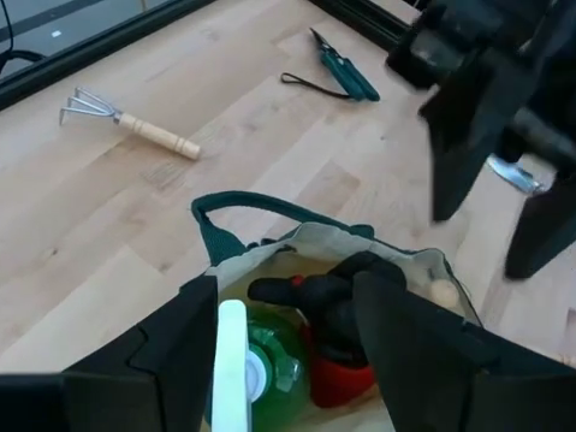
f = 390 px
gripper lateral delta to the wooden handle at <156, 135> = left 11cm
forward reach from fingertips to the wooden handle at <156, 135> = 33cm
